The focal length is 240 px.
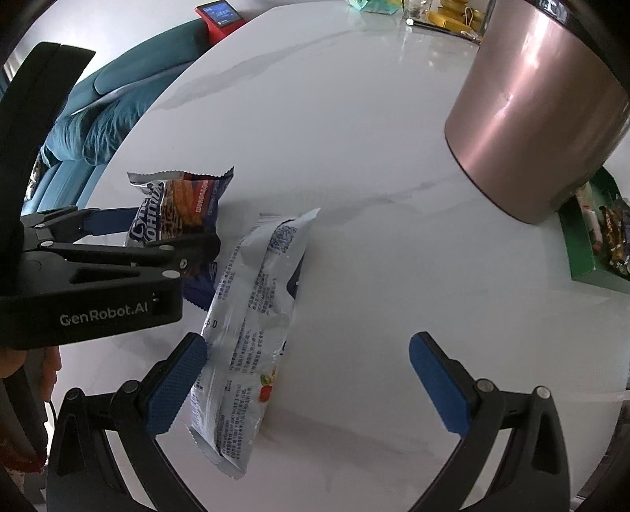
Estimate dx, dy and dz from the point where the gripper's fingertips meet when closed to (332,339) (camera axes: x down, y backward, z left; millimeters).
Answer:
(7, -6, -13)

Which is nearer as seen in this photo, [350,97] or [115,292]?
[115,292]

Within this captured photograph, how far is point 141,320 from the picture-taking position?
2.80 inches

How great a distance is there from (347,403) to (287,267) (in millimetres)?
86

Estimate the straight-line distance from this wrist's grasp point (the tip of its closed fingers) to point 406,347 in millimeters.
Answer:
59

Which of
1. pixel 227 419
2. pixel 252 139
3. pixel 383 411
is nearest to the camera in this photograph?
pixel 227 419

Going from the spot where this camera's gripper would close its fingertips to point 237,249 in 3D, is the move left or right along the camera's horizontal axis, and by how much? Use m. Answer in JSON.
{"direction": "left", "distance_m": 0.039}

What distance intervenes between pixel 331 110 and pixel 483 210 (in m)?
0.161

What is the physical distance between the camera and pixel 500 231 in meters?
0.147

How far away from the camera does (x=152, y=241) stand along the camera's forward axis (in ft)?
0.384

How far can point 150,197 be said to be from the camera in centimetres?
11.7

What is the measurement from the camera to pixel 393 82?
0.210 meters

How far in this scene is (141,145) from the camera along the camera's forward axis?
20.8cm

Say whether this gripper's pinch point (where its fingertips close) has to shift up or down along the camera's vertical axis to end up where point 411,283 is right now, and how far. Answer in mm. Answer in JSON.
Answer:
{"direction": "up", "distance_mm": 24}

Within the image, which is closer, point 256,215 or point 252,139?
point 256,215

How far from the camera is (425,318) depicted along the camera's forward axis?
134 mm

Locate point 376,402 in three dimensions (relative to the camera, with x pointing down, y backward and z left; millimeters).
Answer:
(82, -121, -40)

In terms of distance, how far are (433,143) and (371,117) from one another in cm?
6.1

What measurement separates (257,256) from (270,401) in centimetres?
8.6

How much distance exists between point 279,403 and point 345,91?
0.280m

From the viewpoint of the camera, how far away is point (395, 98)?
0.652ft

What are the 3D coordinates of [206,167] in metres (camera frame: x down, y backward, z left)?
(-0.082, -0.182, 0.087)

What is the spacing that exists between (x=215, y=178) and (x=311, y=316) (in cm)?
10.3

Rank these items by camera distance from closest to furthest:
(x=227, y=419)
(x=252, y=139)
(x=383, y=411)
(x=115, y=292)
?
(x=115, y=292) → (x=227, y=419) → (x=383, y=411) → (x=252, y=139)

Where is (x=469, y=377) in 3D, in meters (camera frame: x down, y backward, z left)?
(0.041, -0.065, -0.058)

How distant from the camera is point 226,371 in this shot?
0.105 metres

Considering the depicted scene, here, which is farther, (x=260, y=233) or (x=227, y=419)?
(x=260, y=233)
